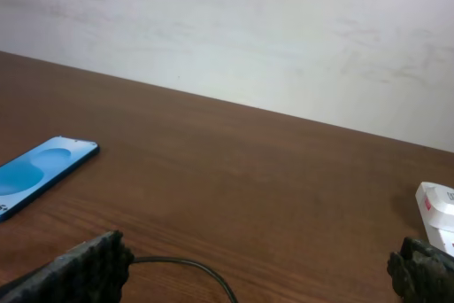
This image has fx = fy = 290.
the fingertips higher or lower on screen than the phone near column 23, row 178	lower
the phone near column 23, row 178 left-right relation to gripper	left
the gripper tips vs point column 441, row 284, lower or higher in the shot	higher
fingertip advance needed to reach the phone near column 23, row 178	215 mm
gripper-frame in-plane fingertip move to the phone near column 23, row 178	286 mm left, 107 mm down
